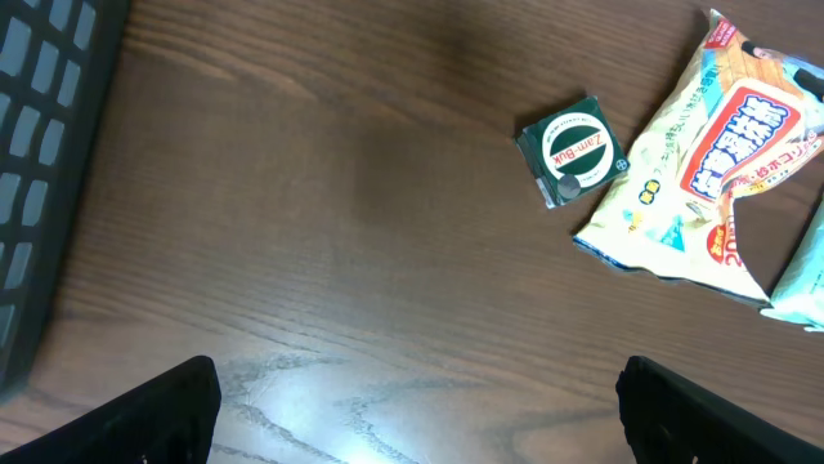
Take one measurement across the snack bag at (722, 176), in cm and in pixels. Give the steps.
Physical size ≈ 17.2 cm
Edges: (667, 277), (788, 57)
Size in the image = √((788 - 667)² + (277 - 57)²) = 251 px
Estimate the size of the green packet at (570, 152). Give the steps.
Physical size ≈ 6.6 cm
Edges: (532, 172), (610, 133)
Size in the image = √((610 - 532)² + (172 - 133)²) = 87 px
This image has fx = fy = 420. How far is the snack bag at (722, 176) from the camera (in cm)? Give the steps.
Depth = focal length · physical size / size in the image = 420 · 17.2 / 251 = 28.8 cm
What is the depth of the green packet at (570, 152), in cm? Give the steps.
Depth = focal length · physical size / size in the image = 420 · 6.6 / 87 = 31.9 cm
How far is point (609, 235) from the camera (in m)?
0.31
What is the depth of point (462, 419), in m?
0.31
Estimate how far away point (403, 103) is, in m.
0.32
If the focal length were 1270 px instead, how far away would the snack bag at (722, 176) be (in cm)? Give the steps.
Depth = focal length · physical size / size in the image = 1270 · 17.2 / 251 = 87.0 cm
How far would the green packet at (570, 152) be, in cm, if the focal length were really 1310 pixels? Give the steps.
Depth = focal length · physical size / size in the image = 1310 · 6.6 / 87 = 99.4 cm
